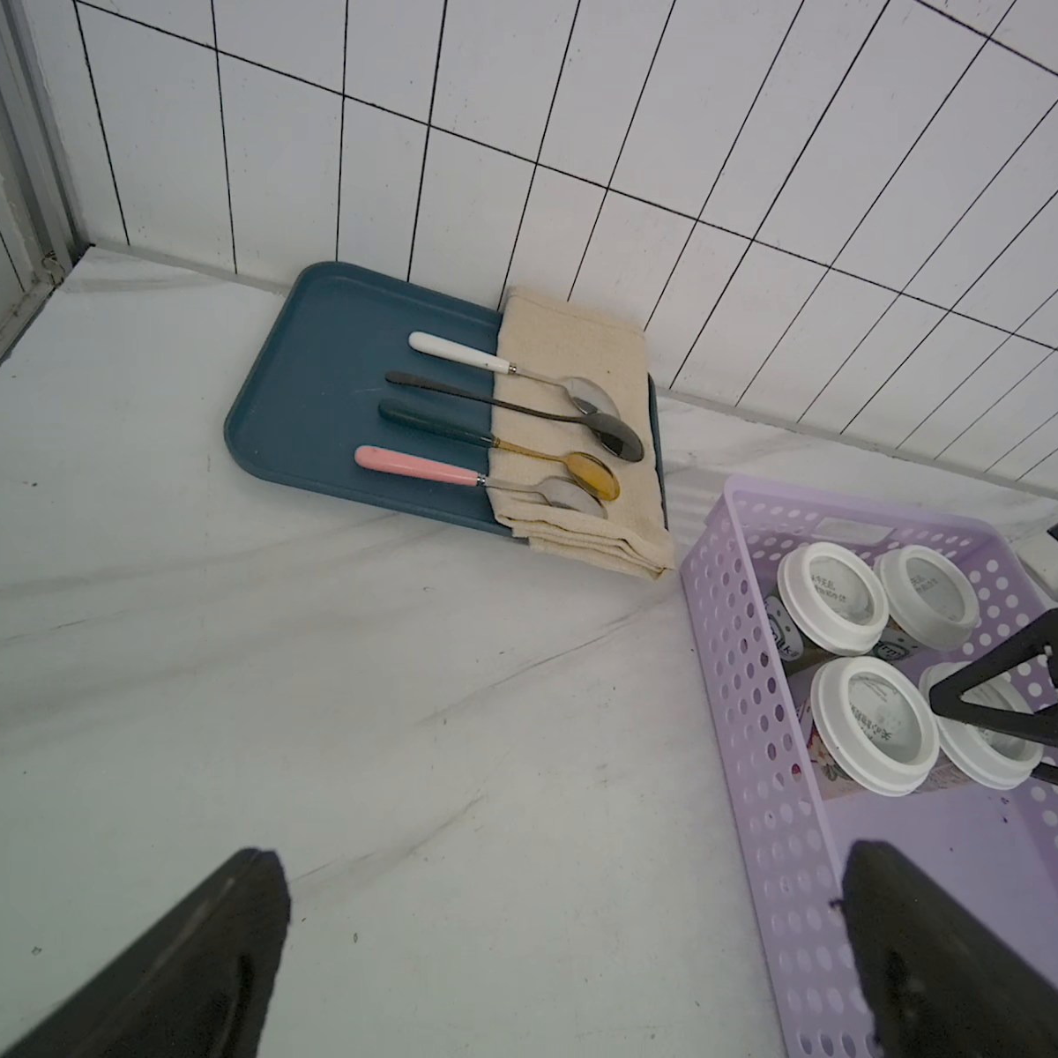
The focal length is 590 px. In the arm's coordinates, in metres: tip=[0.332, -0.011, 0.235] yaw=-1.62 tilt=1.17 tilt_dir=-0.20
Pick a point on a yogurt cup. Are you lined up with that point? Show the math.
Yogurt cup: pixel (826, 607)
Spot straight below the gripper: (374, 971)
Gap right in the picture ≈ 0.225 m
Gap up in the picture ≈ 0.166 m
Picture right, in the arm's axes = (cos(yaw), sin(yaw)) = (cos(-1.62), sin(-1.62)) = (-0.049, -0.999)
Picture up, in the arm's axes = (-sin(yaw), cos(yaw)) = (0.999, -0.049)
Move = gap right × picture right + gap up × picture up = 0.225 × (-0.049, -0.999) + 0.166 × (0.999, -0.049) = (0.155, -0.233) m
New position = tip + move = (0.332, -0.011) + (0.155, -0.233) = (0.487, -0.244) m
Distance to move = √(0.155² + (-0.233)²) = 0.280 m
Lined up (within 0.02 m)? 0.280 ≥ 0.02, so no
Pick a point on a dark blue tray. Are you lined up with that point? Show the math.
Dark blue tray: pixel (302, 416)
Spot straight below the gripper: (374, 971)
Gap right in the picture ≈ -0.100 m
Gap up in the picture ≈ 0.294 m
Picture right, in the arm's axes = (cos(yaw), sin(yaw)) = (cos(-1.62), sin(-1.62)) = (-0.049, -0.999)
Picture up, in the arm's axes = (-sin(yaw), cos(yaw)) = (0.999, -0.049)
Move = gap right × picture right + gap up × picture up = -0.100 × (-0.049, -0.999) + 0.294 × (0.999, -0.049) = (0.299, 0.085) m
New position = tip + move = (0.332, -0.011) + (0.299, 0.085) = (0.631, 0.074) m
Distance to move = √(0.299² + 0.085²) = 0.311 m
Lined up (within 0.02 m)? 0.311 ≥ 0.02, so no
